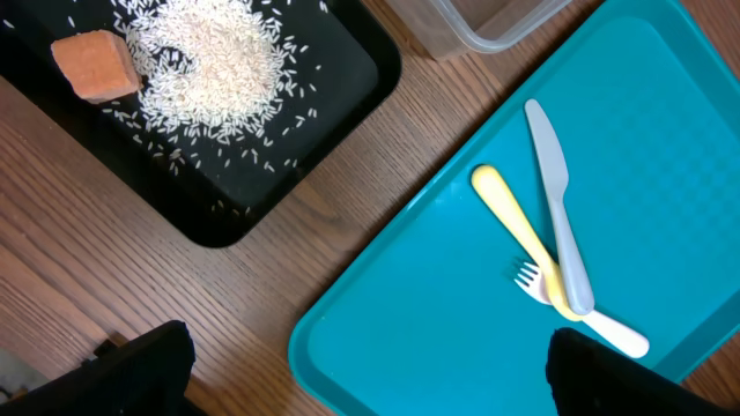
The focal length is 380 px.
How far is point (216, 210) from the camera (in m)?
0.284
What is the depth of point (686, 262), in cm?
33.2
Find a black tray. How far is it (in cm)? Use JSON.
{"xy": [214, 200], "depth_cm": 28.2}
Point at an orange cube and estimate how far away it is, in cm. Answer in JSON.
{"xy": [90, 53], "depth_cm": 23.3}
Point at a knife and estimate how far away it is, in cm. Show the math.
Pixel: (550, 157)
Edges: (538, 103), (585, 313)
Span in pixels = √((585 - 538)² + (313 - 103)²) = 215 px
True span ≈ 17.8 cm
Depth = focal length · true span / span in pixels = 380 · 17.8 / 215 = 31.5 cm
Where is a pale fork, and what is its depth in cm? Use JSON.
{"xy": [626, 339], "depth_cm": 33.5}
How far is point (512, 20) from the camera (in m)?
0.232
